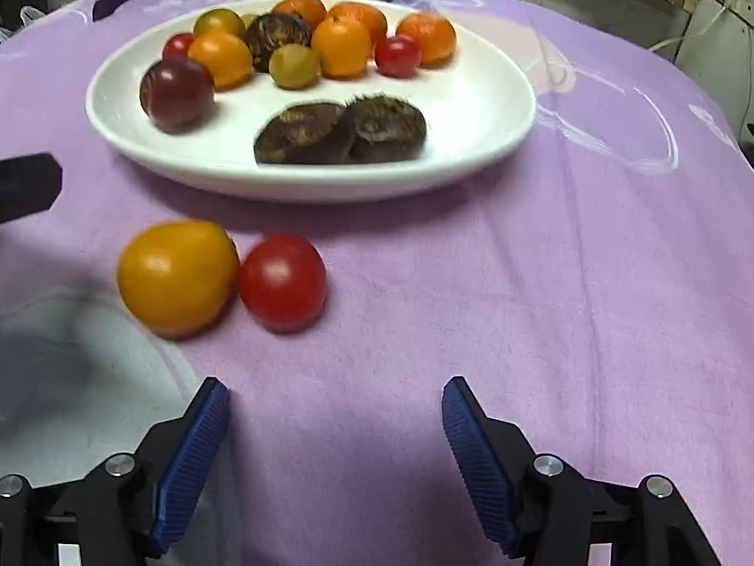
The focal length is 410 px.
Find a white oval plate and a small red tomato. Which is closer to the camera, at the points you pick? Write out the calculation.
White oval plate: at (475, 104), depth ≈ 22.3 cm
Small red tomato: at (284, 275), depth ≈ 12.6 cm
Depths: 12.6 < 22.3
Closer to the camera: small red tomato
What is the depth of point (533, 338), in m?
0.140
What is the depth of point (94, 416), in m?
0.115
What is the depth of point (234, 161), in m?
0.179
